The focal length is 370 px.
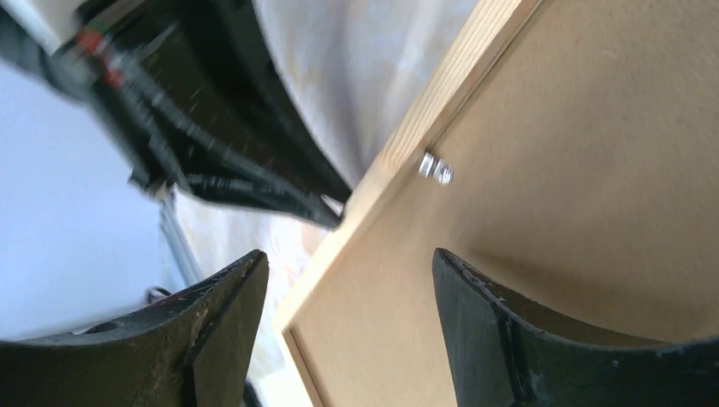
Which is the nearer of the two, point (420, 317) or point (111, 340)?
point (111, 340)

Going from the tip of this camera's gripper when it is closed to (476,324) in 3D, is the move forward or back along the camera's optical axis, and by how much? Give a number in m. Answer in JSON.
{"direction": "back", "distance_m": 0.051}

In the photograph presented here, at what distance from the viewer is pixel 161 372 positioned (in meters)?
0.068

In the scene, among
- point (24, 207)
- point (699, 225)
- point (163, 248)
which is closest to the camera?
point (699, 225)

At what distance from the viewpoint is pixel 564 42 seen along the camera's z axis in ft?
0.381

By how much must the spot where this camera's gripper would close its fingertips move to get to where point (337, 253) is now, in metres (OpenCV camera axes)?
(-0.008, 0.007, 0.059)

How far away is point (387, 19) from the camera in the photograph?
0.584ft

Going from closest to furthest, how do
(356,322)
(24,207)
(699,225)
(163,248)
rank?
(699,225) → (356,322) → (24,207) → (163,248)

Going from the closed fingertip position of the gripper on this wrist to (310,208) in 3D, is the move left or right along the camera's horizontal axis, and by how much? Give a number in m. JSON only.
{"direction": "left", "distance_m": 0.021}

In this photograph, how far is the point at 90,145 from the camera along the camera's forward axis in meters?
0.497

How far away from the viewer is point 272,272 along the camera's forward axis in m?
0.323

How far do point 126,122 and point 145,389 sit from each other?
128 mm

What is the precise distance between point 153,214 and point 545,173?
2.156ft

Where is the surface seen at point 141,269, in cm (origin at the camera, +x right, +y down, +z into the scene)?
(-41.0, 11.8, 68.2)

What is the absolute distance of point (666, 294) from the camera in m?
0.103

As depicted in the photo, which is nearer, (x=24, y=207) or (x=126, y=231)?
(x=24, y=207)

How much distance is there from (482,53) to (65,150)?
564 millimetres

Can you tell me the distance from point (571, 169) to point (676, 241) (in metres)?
0.034

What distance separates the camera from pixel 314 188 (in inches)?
7.32

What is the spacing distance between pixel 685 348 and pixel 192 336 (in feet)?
0.276

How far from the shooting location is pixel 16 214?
500 mm

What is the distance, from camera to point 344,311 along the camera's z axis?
0.226 metres

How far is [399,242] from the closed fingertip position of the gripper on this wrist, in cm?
4.0

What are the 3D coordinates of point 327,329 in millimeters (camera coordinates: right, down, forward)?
(-22, 82, 245)

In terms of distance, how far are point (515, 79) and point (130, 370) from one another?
0.447 ft

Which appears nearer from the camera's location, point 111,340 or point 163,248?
point 111,340

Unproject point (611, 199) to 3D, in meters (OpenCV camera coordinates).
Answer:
(0.077, -0.002, 0.112)
